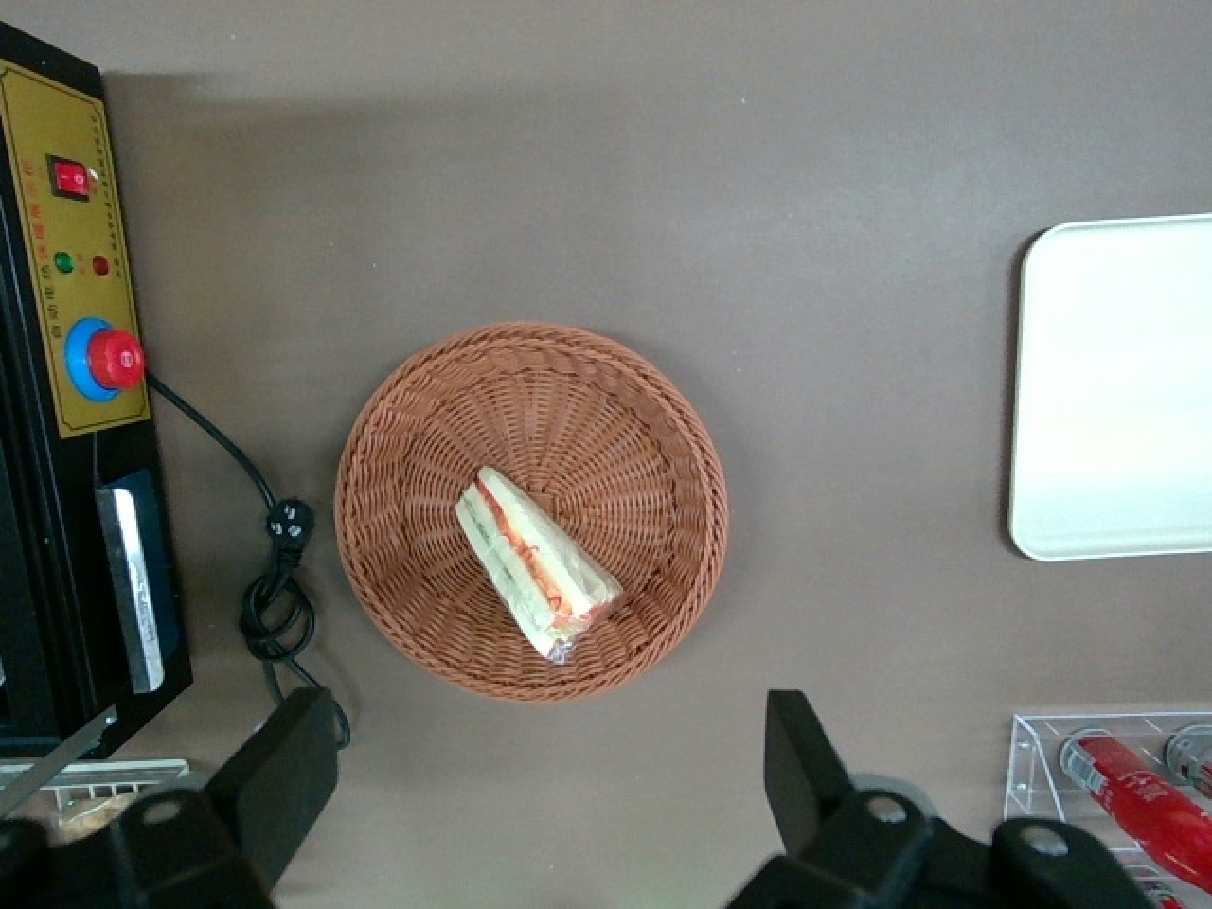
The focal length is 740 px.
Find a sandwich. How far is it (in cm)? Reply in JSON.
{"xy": [536, 563], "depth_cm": 50.6}
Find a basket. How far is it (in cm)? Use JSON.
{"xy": [642, 408], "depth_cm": 55.0}
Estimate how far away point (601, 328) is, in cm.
56.8
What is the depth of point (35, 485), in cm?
46.0
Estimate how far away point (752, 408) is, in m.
0.58
